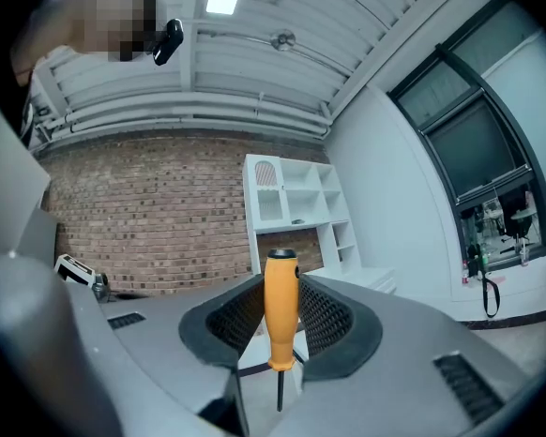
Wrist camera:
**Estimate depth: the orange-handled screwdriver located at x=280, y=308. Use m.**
0.10

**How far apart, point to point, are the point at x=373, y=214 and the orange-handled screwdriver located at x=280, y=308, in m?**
1.62

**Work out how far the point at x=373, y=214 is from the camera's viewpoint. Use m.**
1.31

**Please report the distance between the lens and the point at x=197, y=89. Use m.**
1.15

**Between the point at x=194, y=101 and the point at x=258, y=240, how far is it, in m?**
1.54

